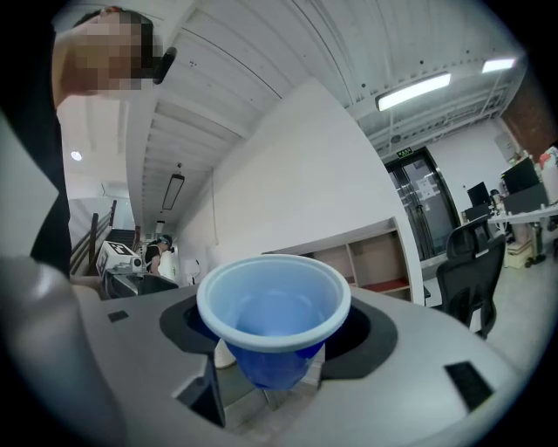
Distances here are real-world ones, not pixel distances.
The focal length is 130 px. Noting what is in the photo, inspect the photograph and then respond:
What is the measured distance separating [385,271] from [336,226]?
393 mm

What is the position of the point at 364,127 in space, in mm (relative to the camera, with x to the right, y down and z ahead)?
(1443, -1557, 1695)

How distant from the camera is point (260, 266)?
0.101 meters

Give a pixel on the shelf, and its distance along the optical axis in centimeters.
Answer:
(370,259), 64.1 centimeters

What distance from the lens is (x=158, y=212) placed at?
2942mm

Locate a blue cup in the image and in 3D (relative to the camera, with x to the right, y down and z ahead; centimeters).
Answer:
(274,320), at (-0.4, 9.0, 10.2)

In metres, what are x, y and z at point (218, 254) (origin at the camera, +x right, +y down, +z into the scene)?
(-0.867, 0.483, 1.774)

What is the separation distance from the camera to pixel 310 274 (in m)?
0.097

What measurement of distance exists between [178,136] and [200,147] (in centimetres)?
35.8

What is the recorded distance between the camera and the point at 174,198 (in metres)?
2.084

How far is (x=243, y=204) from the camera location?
1.448 m

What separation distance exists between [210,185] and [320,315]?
252.9 centimetres

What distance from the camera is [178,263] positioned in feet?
12.282

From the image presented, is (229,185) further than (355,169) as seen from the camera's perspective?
Yes

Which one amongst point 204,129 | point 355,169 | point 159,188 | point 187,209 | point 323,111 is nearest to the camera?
point 355,169

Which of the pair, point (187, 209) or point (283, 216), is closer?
point (283, 216)

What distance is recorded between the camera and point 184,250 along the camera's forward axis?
3.198 m

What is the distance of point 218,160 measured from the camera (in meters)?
2.020

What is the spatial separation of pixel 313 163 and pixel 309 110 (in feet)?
1.895
